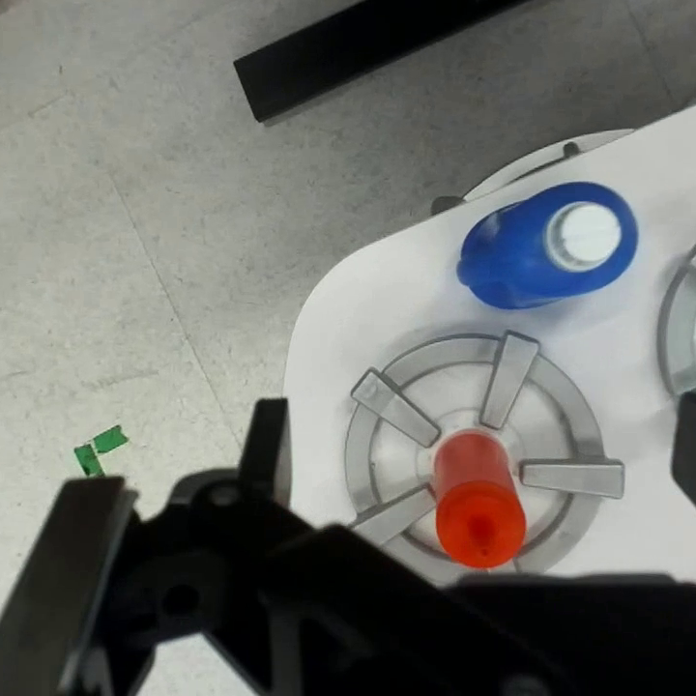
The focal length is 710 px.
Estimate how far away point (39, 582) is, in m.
0.093
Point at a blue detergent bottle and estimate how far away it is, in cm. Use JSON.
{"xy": [549, 247], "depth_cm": 24.8}
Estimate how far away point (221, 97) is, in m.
0.832
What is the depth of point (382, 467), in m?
0.380
